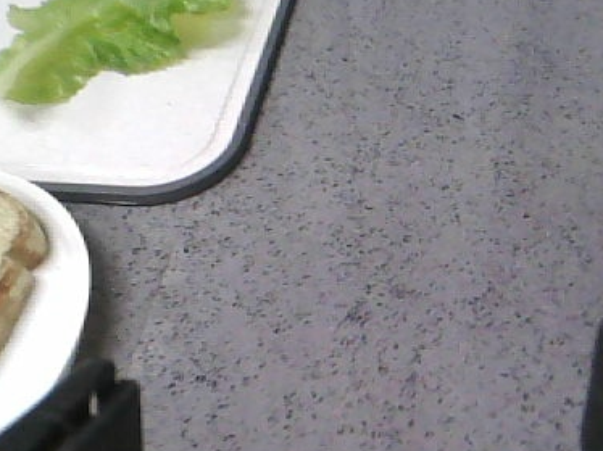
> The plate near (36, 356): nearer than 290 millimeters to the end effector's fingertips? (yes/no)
Yes.
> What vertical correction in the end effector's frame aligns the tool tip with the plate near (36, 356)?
Down by 3.6 inches.
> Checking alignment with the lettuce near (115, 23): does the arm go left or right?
Left.
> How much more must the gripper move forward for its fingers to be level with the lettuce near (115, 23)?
Roughly 13.6 inches.
